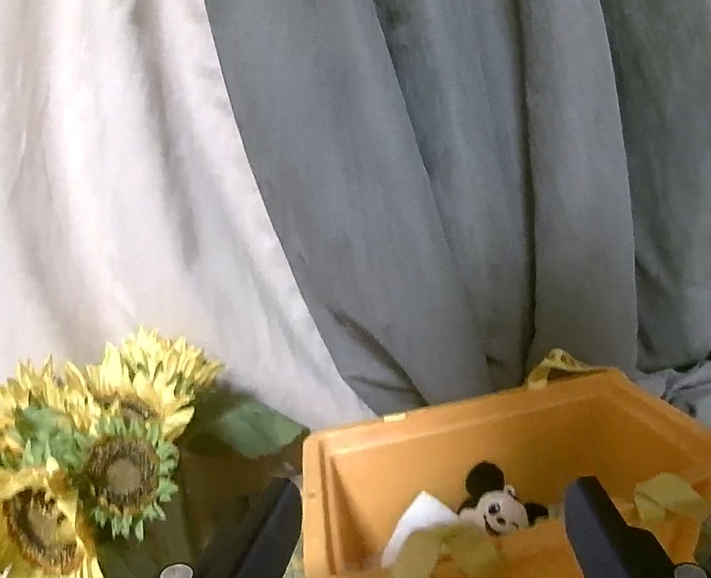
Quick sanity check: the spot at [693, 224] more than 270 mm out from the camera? Yes.
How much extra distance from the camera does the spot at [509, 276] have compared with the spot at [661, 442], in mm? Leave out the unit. 124
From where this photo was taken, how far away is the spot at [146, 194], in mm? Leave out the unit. 369
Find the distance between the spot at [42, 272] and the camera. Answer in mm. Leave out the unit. 360
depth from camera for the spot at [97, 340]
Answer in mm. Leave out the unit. 393
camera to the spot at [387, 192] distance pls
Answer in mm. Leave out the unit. 365
